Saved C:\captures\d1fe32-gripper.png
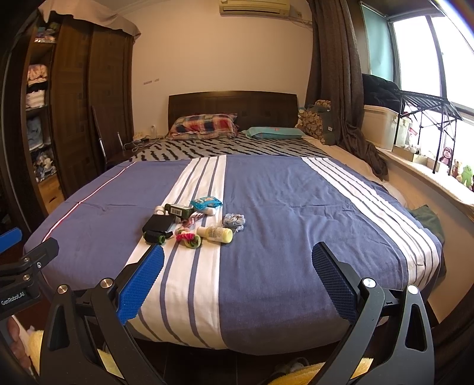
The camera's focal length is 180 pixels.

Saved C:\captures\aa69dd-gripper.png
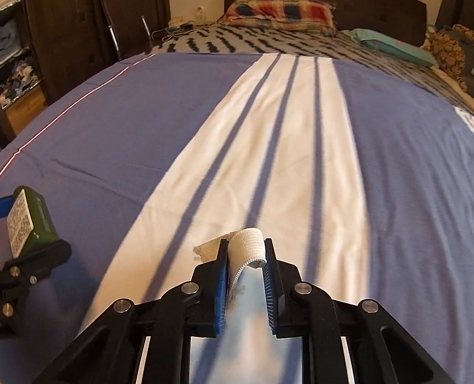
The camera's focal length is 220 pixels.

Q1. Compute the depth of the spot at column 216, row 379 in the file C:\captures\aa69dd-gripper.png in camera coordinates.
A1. 0.101 m

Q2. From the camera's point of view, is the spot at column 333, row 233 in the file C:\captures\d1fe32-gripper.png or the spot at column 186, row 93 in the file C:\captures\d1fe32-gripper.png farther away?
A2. the spot at column 186, row 93 in the file C:\captures\d1fe32-gripper.png

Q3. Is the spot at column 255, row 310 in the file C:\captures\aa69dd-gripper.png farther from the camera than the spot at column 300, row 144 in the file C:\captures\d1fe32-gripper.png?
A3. no

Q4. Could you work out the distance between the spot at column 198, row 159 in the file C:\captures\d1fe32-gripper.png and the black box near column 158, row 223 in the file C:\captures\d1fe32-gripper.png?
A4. 0.653 m

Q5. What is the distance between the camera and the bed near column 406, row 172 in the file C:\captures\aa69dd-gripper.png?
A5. 0.209 m

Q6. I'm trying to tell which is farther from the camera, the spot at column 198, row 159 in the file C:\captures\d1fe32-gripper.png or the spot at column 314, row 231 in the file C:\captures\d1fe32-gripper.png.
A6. the spot at column 198, row 159 in the file C:\captures\d1fe32-gripper.png

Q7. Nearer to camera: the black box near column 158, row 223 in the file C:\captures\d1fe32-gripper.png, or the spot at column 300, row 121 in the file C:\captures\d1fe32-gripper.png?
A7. the black box near column 158, row 223 in the file C:\captures\d1fe32-gripper.png

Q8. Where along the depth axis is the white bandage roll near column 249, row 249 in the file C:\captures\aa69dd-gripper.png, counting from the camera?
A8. 0.097 m

